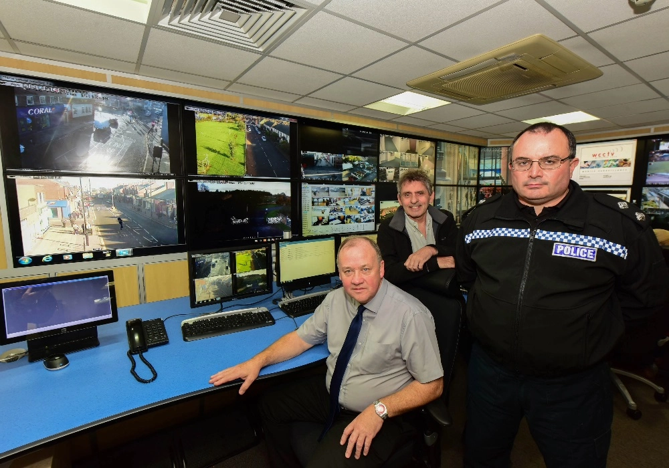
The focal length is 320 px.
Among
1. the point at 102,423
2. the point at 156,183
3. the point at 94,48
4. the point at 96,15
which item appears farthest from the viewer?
the point at 156,183

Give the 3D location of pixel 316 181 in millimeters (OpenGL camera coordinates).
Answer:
(-205, 586, -3578)

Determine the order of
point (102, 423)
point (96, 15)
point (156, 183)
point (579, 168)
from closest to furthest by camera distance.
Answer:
point (102, 423), point (96, 15), point (156, 183), point (579, 168)

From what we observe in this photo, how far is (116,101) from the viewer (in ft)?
8.21

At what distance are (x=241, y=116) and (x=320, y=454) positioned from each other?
2.83 metres

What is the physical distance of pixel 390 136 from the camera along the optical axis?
165 inches

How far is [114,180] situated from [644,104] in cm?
499

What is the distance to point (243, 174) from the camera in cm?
311

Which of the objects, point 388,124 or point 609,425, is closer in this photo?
point 609,425

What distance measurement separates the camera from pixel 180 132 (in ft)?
9.12

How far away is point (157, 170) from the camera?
2.70 metres

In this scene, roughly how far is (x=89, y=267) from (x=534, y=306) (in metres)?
2.95

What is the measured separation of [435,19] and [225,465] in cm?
279

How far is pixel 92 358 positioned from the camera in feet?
4.99

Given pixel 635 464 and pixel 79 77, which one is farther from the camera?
pixel 79 77

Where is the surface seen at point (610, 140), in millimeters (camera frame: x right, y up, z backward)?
(3863, 1316, -4488)

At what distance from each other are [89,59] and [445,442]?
3.53 m

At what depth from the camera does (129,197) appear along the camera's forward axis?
8.59ft

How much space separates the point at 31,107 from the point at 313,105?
2267 mm

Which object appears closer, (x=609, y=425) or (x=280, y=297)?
(x=609, y=425)

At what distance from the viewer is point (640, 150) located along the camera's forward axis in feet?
14.0

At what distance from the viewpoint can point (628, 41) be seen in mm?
1897

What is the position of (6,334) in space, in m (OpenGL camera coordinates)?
(-1.48, -0.45, -1.45)
